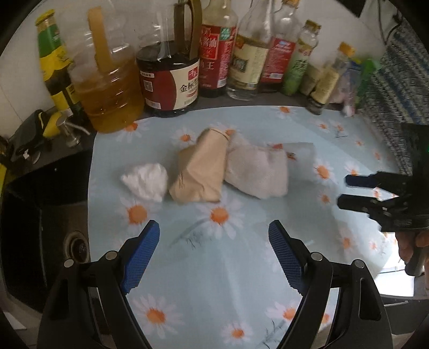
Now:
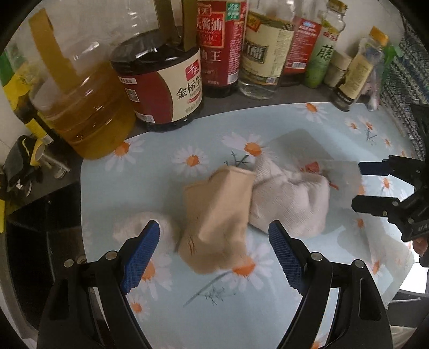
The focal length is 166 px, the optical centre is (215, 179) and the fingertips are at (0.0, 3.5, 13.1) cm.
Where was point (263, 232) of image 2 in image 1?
[236, 188]
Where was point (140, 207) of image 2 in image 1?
[142, 166]
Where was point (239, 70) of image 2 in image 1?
[227, 77]
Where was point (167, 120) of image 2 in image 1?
[170, 107]
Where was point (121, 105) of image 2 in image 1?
[135, 94]
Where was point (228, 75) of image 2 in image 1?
[218, 80]
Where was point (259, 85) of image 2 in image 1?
[241, 90]
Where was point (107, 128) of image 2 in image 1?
[121, 110]
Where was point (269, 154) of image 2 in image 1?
[244, 136]
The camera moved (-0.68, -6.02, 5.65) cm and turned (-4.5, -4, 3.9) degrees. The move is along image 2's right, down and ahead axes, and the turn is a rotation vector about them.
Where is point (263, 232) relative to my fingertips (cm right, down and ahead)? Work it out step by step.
In image 1: (236, 188)
Lens distortion: small
Without the rotation = (236, 188) rotated by (4.5, 4, -3.9) degrees = (248, 173)
Parallax in y = 173 - 232 = -59 px
Pixels from centre = 173 - 179 = -6 px
Depth = (focal length * move down - pixels from centre * move ahead) / parallax = (166 * (-6.02) - (-6) * 5.65) / (-59) = (-999.32 - (-33.9)) / (-59) = -965.42 / (-59) = 16.4 cm
Right of the camera ≈ 5.1 cm
Down from the camera ≈ 5.6 cm
From the fingertips = (right, down, depth) - fingertips = (5.1, 5.6, 16.4) - (0.0, 3.5, 13.1) = (5.1, 2.1, 3.3) cm
Between the fingers? no
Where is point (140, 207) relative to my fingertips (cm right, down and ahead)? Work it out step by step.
In image 1: (142, 166)
Lens distortion: small
Without the rotation = (142, 166) rotated by (4.5, 4, -3.9) degrees = (154, 158)
Parallax in y = 158 - 207 = -49 px
Pixels from centre = 158 - 179 = -21 px
Depth = (focal length * move down - pixels from centre * move ahead) / parallax = (166 * (-6.02) - (-21) * 5.65) / (-49) = (-999.32 - (-118.65)) / (-49) = -880.67 / (-49) = 18.0 cm
Right of the camera ≈ -8.8 cm
Down from the camera ≈ 3.3 cm
From the fingertips = (right, down, depth) - fingertips = (-8.8, 3.3, 18.0) - (0.0, 3.5, 13.1) = (-8.8, -0.2, 4.9) cm
Between the fingers? no
